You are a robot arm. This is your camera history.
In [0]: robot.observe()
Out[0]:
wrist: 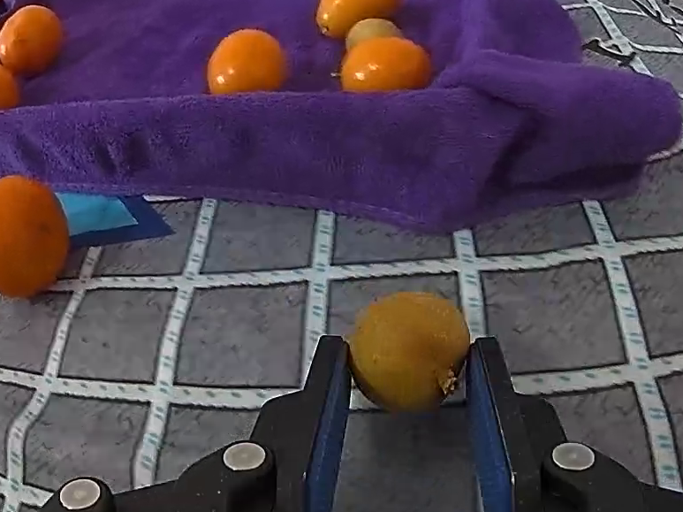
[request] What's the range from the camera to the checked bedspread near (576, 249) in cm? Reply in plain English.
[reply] Somewhere near 15.6 cm.
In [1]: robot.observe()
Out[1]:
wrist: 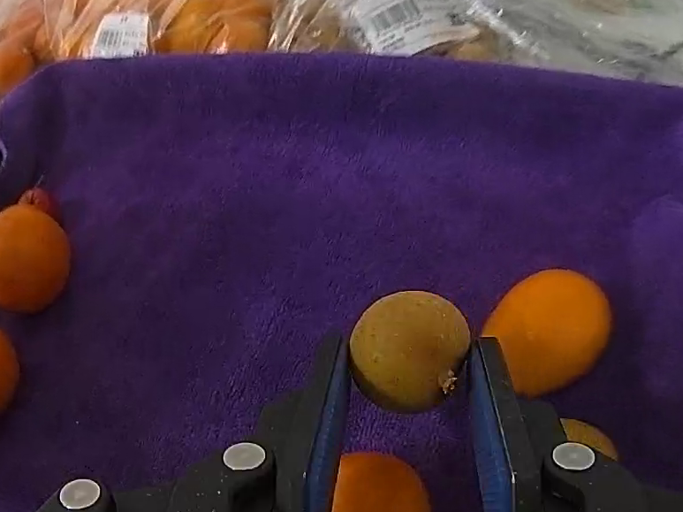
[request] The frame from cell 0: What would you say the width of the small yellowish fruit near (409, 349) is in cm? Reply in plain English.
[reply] Around 2.4 cm across.
